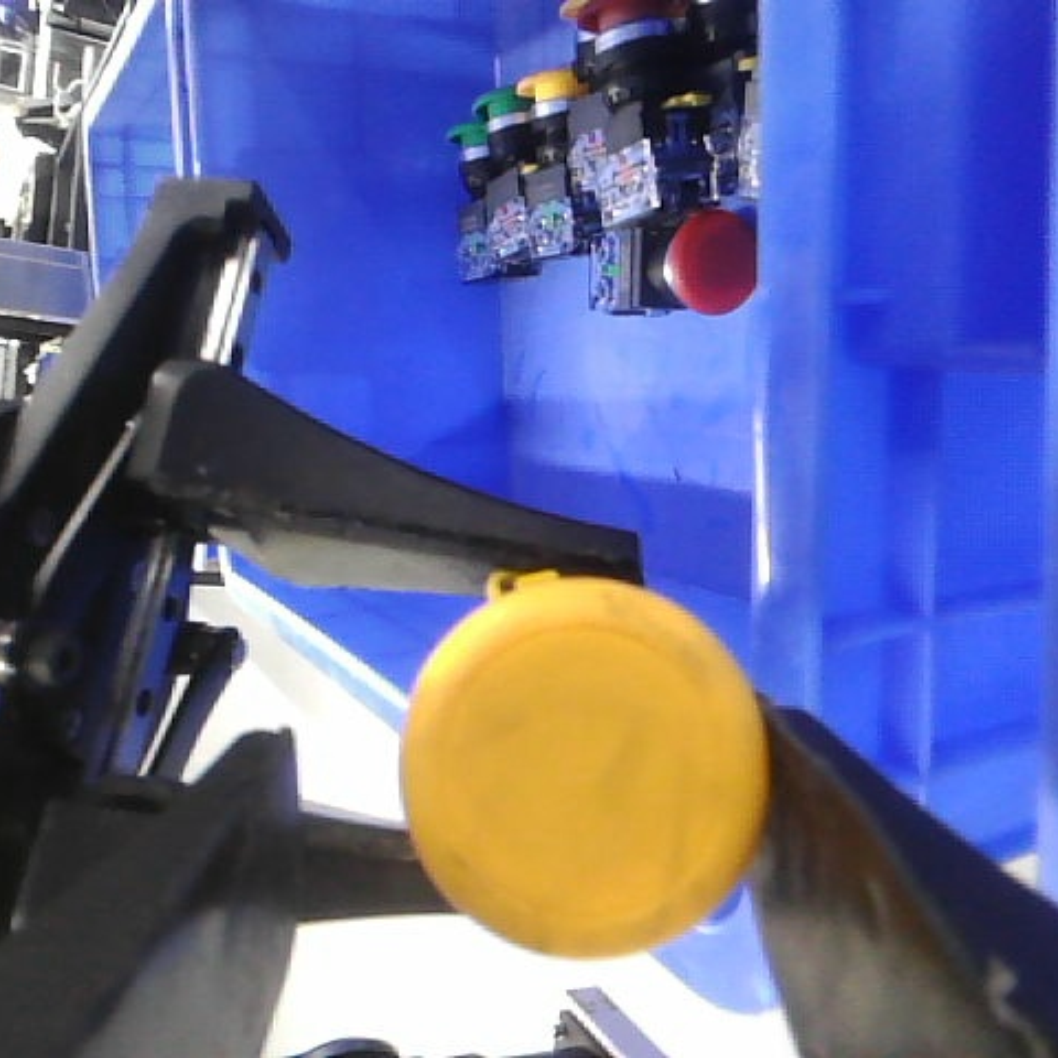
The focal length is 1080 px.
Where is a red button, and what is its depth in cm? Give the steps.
Location: (710, 263)
Opposite edges: (710, 210), (710, 314)
Span in pixels = 314 - 210 = 104 px
Physical span ≈ 3.6 cm
Depth = focal length * physical span / span in pixels = 1080 * 3.6 / 104 = 37.4 cm
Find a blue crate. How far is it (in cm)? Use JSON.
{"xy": [818, 457], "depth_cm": 15.4}
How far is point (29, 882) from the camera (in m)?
0.146
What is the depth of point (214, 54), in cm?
51.4
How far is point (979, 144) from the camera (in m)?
0.143
